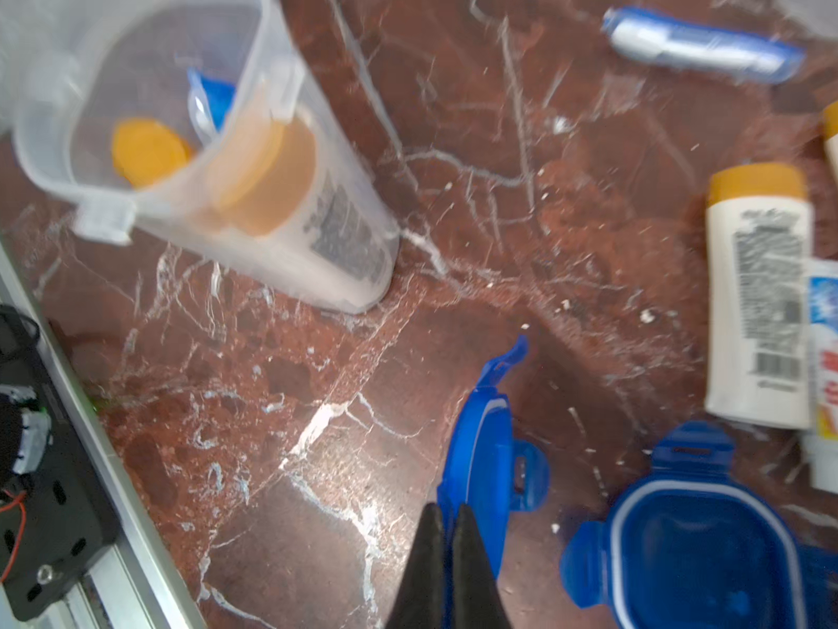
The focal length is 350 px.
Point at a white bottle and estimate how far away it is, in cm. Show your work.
Position in the image: (757, 205)
Edge pixels: (756, 423), (760, 163)
Apparent size = √((760 − 756)² + (423 − 163)²) = 260 px
Real size ≈ 11.9 cm
Depth = focal length × real size / apparent size = 350 × 11.9 / 260 = 16.0 cm
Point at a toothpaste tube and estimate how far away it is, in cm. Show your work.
Position in the image: (834, 439)
Edge pixels: (832, 492), (834, 261)
Apparent size = √((834 − 832)² + (492 − 261)²) = 231 px
Real size ≈ 10.4 cm
Depth = focal length × real size / apparent size = 350 × 10.4 / 231 = 15.8 cm
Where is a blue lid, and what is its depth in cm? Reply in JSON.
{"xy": [691, 557], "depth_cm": 16.5}
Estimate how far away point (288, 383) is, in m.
0.220
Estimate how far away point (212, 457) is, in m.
0.218
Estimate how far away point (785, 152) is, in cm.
19.8
